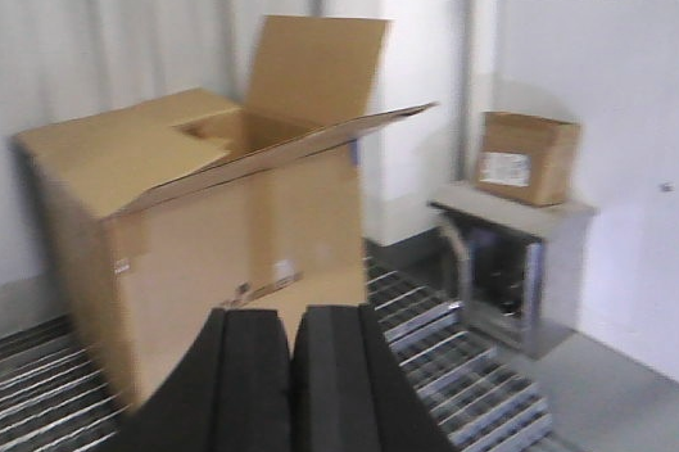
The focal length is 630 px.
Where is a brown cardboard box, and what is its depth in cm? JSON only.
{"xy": [526, 154], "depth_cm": 154.8}
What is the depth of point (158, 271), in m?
1.023
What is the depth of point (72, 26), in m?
1.483
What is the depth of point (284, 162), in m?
1.079
